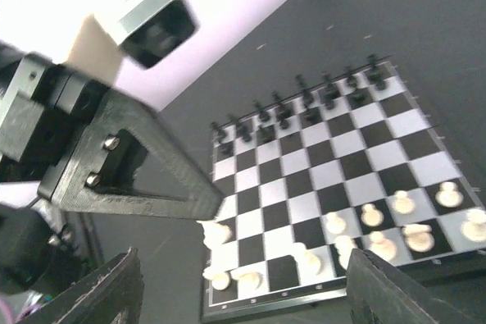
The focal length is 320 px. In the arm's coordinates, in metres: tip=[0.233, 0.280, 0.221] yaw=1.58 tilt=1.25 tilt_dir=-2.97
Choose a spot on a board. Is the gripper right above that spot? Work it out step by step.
Board: at (378, 147)
Going straight down, the gripper lands: below the picture
Offset right in the picture ~ 0.063 m
Offset up in the picture ~ 0.199 m
Picture right, in the arm's axes = (cos(yaw), sin(yaw)) = (cos(1.58), sin(1.58)) = (-0.009, 1.000)
Picture up, in the arm's axes = (-sin(yaw), cos(yaw)) = (-1.000, -0.009)
Move = offset right * picture right + offset up * picture up = 0.063 * (-0.009, 1.000) + 0.199 * (-1.000, -0.009) = (-0.200, 0.061) m
Target = tip + move = (0.233, 0.280) + (-0.200, 0.061) = (0.033, 0.341) m
Distance to move = sqrt((-0.200)**2 + 0.061**2) = 0.209 m
Lined up (within 0.02 m)? 0.209 >= 0.02, so no
